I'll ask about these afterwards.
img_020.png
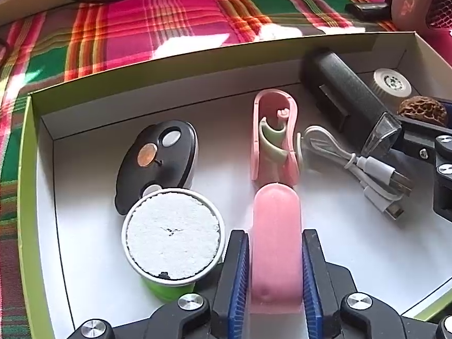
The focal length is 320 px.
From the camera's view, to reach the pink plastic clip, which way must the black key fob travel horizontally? right
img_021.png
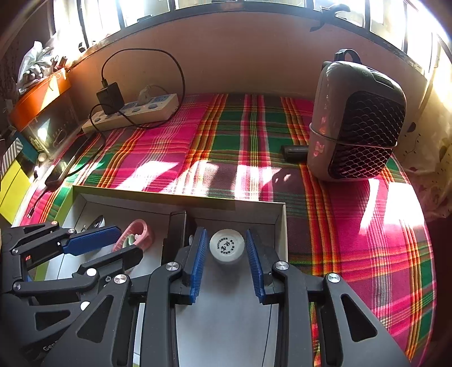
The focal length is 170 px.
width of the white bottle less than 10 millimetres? no
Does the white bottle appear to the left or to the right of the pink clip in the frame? right
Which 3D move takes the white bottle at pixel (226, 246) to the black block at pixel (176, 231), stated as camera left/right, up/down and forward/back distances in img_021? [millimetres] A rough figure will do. left 37 millimetres; up 10 millimetres; forward 2 millimetres
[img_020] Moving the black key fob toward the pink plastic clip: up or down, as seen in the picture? down
